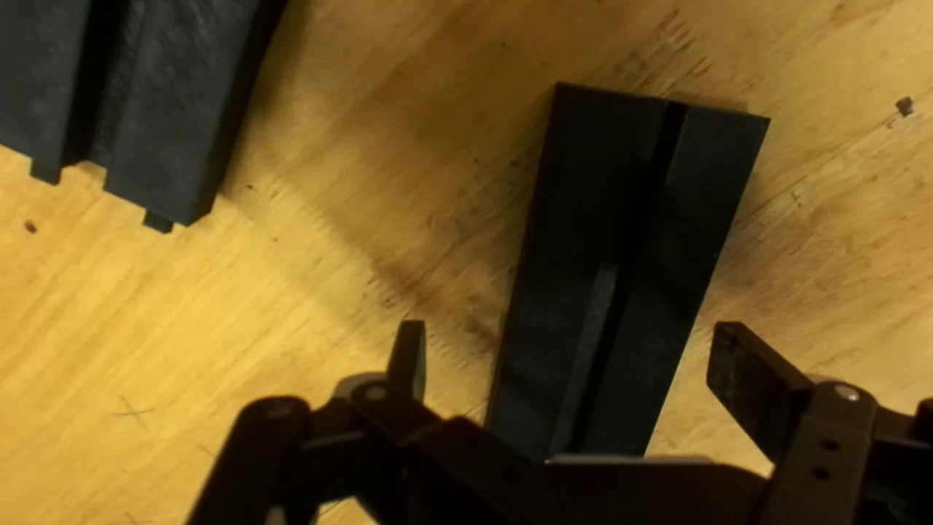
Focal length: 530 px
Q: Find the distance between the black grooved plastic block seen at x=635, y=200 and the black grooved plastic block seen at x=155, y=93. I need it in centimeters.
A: 14.3
